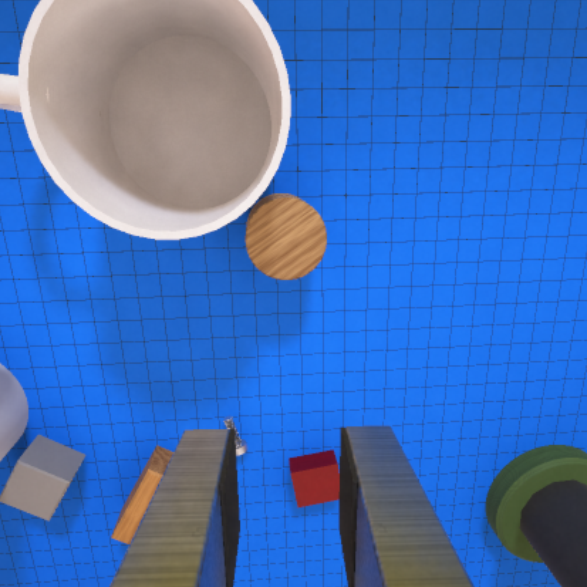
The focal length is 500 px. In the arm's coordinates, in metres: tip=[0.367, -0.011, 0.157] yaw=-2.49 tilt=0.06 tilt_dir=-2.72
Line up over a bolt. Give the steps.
Bolt: pixel (240, 442)
Spot straight below the gripper: (263, 261)
Error right in the picture ≈ -0.018 m
Error up in the picture ≈ -0.118 m
Picture right, in the arm's axes = (cos(yaw), sin(yaw)) = (cos(-2.49), sin(-2.49)) = (-0.795, -0.606)
Picture up, in the arm's axes = (-sin(yaw), cos(yaw)) = (0.606, -0.795)
Move = error right · picture right + error up · picture up = -0.018 · (-0.795, -0.606) + (-0.118) · (0.606, -0.795) = (-0.057, 0.105) m
Target = tip + move = (0.367, -0.011) + (-0.057, 0.105) = (0.310, 0.094) m
Length of the move = √((-0.057)² + 0.105²) = 0.119 m
Lined up already (within 0.02 m)? 0.119 ≥ 0.02, so no
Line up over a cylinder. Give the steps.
Cylinder: pixel (284, 236)
Spot straight below the gripper: (263, 261)
Error right in the picture ≈ 0.010 m
Error up in the picture ≈ 0.020 m
Picture right, in the arm's axes = (cos(yaw), sin(yaw)) = (cos(-2.49), sin(-2.49)) = (-0.795, -0.606)
Picture up, in the arm's axes = (-sin(yaw), cos(yaw)) = (0.606, -0.795)
Move = error right · picture right + error up · picture up = 0.010 · (-0.795, -0.606) + 0.020 · (0.606, -0.795) = (0.004, -0.022) m
Target = tip + move = (0.367, -0.011) + (0.004, -0.022) = (0.371, -0.033) m
Length of the move = √(0.004² + (-0.022)²) = 0.022 m
Lined up already (within 0.02 m)? 0.022 ≥ 0.02, so no
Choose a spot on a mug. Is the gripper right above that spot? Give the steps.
Mug: pixel (149, 94)
Spot straight below the gripper: (263, 261)
Error right in the picture ≈ -0.057 m
Error up in the picture ≈ 0.089 m
Picture right, in the arm's axes = (cos(yaw), sin(yaw)) = (cos(-2.49), sin(-2.49)) = (-0.795, -0.606)
Picture up, in the arm's axes = (-sin(yaw), cos(yaw)) = (0.606, -0.795)
Move = error right · picture right + error up · picture up = -0.057 · (-0.795, -0.606) + 0.089 · (0.606, -0.795) = (0.099, -0.036) m
Target = tip + move = (0.367, -0.011) + (0.099, -0.036) = (0.466, -0.047) m
Length of the move = √(0.099² + (-0.036)²) = 0.105 m
Lined up (within 0.02 m)? 0.105 ≥ 0.02, so no
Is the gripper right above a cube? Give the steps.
Cube: pixel (41, 478)
Spot straight below the gripper: (263, 261)
Error right in the picture ≈ -0.136 m
Error up in the picture ≈ -0.120 m
Picture right, in the arm's axes = (cos(yaw), sin(yaw)) = (cos(-2.49), sin(-2.49)) = (-0.795, -0.606)
Picture up, in the arm's axes = (-sin(yaw), cos(yaw)) = (0.606, -0.795)
Move = error right · picture right + error up · picture up = -0.136 · (-0.795, -0.606) + (-0.120) · (0.606, -0.795) = (0.035, 0.178) m
Target = tip + move = (0.367, -0.011) + (0.035, 0.178) = (0.402, 0.167) m
Length of the move = √(0.035² + 0.178²) = 0.181 m
Lined up (within 0.02 m)? 0.181 ≥ 0.02, so no
